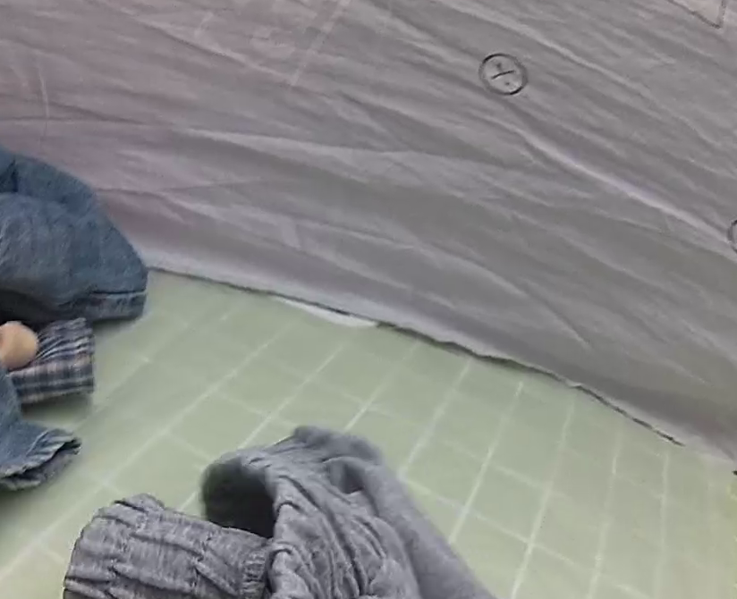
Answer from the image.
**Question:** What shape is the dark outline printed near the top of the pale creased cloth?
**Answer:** A circle

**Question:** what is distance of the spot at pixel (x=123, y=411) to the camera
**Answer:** 12.9 in

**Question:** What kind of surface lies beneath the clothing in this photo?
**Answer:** A pale green surface with grid lines

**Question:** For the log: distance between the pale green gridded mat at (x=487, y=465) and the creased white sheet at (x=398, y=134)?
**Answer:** 8.6 in

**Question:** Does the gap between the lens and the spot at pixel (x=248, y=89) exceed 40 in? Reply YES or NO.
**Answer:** NO

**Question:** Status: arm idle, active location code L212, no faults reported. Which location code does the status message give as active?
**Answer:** The active location code is L212.

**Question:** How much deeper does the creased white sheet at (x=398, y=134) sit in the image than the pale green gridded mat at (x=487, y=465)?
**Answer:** 3.0 in

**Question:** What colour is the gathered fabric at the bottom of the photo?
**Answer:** The gathered fabric at the bottom is grey.

